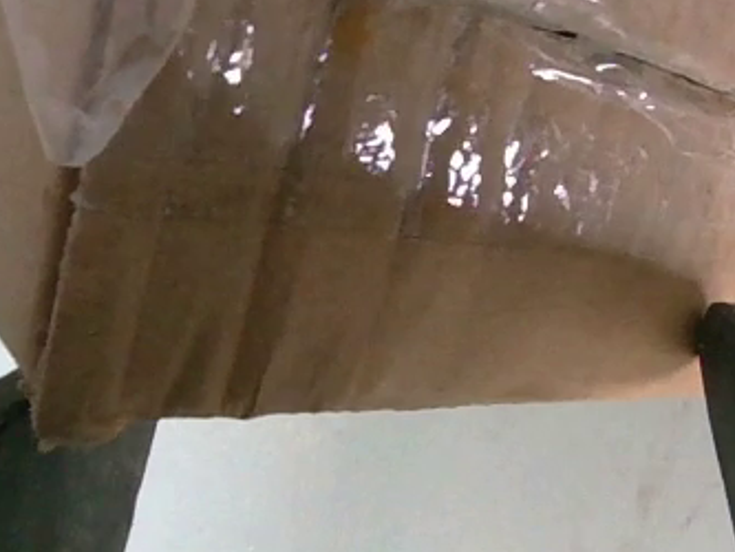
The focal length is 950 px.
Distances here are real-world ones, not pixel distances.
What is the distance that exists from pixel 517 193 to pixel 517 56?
1.6 cm

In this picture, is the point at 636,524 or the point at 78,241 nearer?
the point at 78,241

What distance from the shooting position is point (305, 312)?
96 millimetres

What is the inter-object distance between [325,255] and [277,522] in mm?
186

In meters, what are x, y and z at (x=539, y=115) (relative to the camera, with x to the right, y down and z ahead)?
(0.020, -0.019, 0.108)

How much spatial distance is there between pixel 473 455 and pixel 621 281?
0.617ft

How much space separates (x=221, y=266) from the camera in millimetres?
89

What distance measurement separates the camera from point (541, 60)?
0.106 meters

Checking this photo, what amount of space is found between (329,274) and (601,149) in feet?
0.135

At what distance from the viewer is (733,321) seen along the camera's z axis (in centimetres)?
13.2

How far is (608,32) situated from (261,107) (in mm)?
47

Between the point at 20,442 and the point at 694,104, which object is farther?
the point at 694,104

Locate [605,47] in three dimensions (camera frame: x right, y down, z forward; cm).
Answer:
(2.9, -2.8, 11.1)

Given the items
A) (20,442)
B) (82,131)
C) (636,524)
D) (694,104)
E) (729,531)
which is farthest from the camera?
(729,531)

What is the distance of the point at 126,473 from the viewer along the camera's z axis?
0.449 ft

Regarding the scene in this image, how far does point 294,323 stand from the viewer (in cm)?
9.6

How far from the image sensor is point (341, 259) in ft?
0.318

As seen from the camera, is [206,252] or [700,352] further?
[700,352]

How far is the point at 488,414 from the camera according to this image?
303 mm

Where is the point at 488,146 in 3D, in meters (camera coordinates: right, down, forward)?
(0.014, -0.014, 0.104)

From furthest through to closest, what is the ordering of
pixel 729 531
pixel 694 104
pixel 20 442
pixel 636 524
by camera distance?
pixel 729 531, pixel 636 524, pixel 694 104, pixel 20 442

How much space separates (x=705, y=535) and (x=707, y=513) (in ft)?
0.036

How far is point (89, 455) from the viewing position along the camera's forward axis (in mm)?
122
